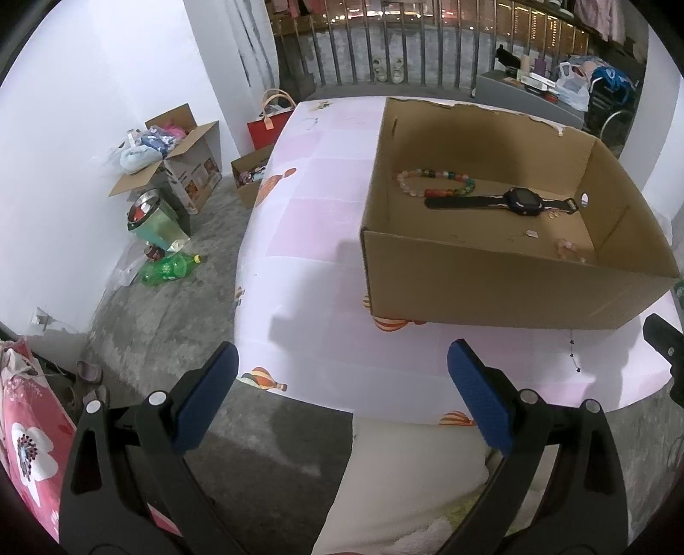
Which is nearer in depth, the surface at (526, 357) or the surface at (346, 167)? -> The surface at (526, 357).
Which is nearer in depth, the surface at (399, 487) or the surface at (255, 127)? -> The surface at (399, 487).
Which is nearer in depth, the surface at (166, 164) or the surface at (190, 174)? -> The surface at (166, 164).
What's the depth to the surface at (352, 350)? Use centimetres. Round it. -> 22 cm.
